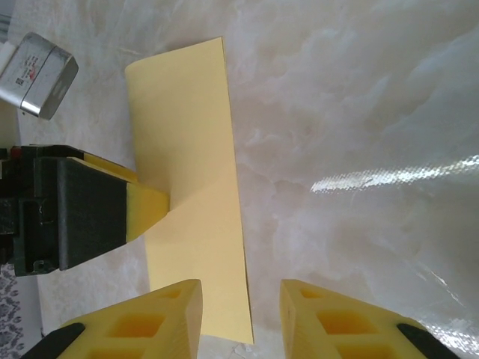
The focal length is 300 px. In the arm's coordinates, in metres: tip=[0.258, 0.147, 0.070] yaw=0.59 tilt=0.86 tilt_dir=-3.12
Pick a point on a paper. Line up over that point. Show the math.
Paper: at (180, 114)
Spot straight below the gripper: (334, 254)
Offset right in the picture ≈ -0.118 m
Offset up in the picture ≈ 0.083 m
Picture right, in the arm's axes = (cos(yaw), sin(yaw)) = (cos(0.59), sin(0.59)) = (0.831, 0.556)
Picture up, in the arm's axes = (-sin(yaw), cos(yaw)) = (-0.556, 0.831)
Move = offset right × picture right + offset up × picture up = -0.118 × (0.831, 0.556) + 0.083 × (-0.556, 0.831) = (-0.144, 0.003) m
New position = tip + move = (0.258, 0.147) + (-0.144, 0.003) = (0.114, 0.150) m
Length of the move = √((-0.144)² + 0.003²) = 0.144 m
Lined up before the move (within 0.02 m)? 0.144 ≥ 0.02, so no
